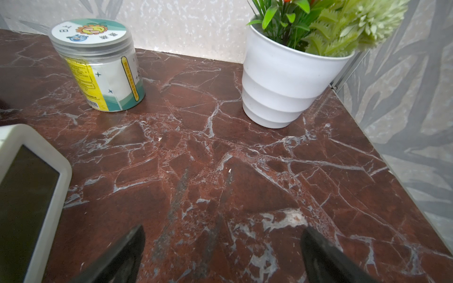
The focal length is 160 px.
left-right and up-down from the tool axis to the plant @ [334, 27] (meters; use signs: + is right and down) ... [0.111, -0.114]
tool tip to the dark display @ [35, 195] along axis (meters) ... 0.032
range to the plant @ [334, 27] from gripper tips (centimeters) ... 20.4
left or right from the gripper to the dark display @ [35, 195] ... left
